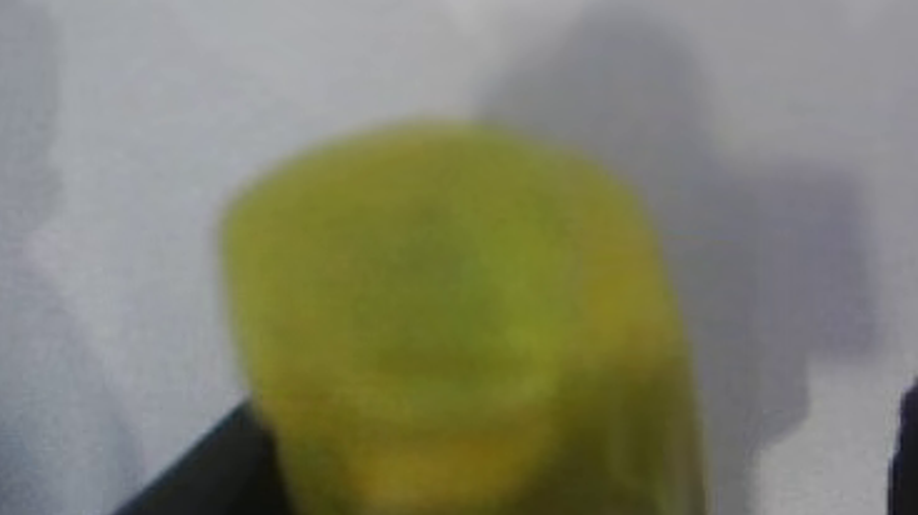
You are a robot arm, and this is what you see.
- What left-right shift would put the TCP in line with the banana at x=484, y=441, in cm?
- Left 1.0 cm
